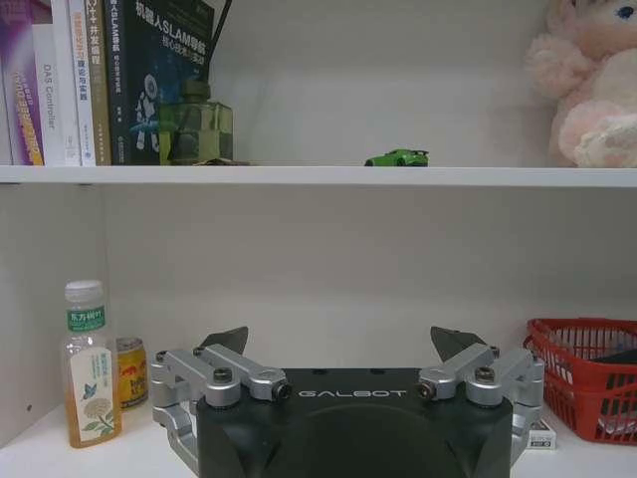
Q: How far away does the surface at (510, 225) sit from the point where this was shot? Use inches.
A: 25.0 in
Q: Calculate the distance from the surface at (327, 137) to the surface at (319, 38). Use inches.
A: 6.1 in
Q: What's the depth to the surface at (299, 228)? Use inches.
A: 26.0 in
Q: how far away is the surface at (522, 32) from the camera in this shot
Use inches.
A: 23.3 in
